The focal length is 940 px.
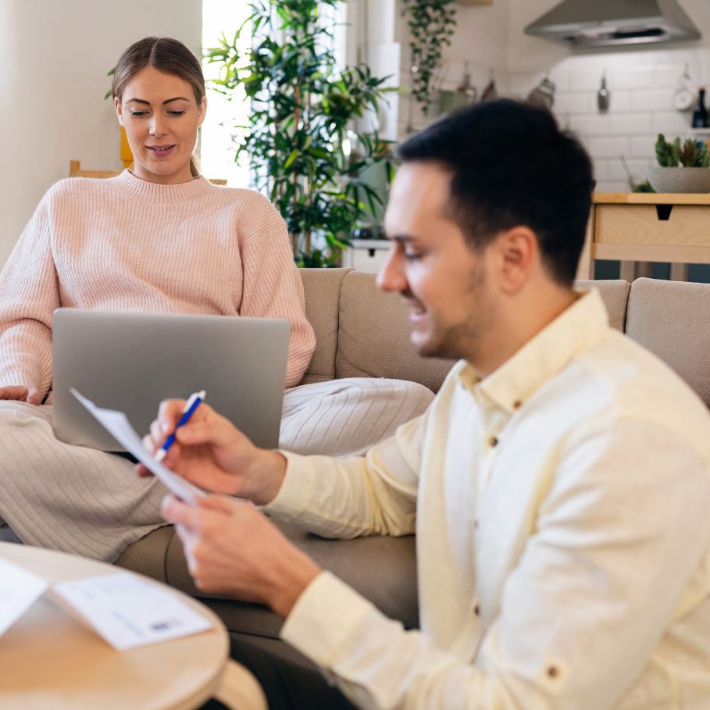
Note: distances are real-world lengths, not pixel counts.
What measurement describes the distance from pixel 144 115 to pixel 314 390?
28.2 inches

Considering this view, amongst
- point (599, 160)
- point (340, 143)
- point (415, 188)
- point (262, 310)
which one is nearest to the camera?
point (415, 188)

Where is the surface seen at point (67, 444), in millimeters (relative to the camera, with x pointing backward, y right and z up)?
(-1553, -478, -149)

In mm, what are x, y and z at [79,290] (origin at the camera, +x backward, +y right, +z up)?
(-2009, -591, 137)

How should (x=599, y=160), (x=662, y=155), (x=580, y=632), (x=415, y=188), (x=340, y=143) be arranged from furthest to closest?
1. (x=599, y=160)
2. (x=340, y=143)
3. (x=662, y=155)
4. (x=415, y=188)
5. (x=580, y=632)

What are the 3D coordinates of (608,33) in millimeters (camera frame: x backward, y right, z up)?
(-5570, 1488, 1887)

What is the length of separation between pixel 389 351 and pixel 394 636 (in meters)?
1.36

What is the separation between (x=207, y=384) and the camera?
4.79 ft

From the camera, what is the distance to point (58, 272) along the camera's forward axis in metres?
2.04

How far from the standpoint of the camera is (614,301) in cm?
198

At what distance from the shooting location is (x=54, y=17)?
3.47 m

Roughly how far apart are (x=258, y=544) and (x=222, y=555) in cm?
3

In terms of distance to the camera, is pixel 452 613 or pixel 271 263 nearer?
pixel 452 613

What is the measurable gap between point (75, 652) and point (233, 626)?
26.3 inches

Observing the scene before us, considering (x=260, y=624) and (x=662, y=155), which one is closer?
(x=260, y=624)

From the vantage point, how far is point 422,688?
75 cm

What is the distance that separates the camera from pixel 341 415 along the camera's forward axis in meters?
1.72

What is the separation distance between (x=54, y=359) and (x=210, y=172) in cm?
310

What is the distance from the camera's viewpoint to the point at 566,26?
5.46 m

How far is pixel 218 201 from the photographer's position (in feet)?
6.97

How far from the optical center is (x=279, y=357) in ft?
4.82

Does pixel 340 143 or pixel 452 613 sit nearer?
pixel 452 613

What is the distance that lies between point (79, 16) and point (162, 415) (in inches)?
118
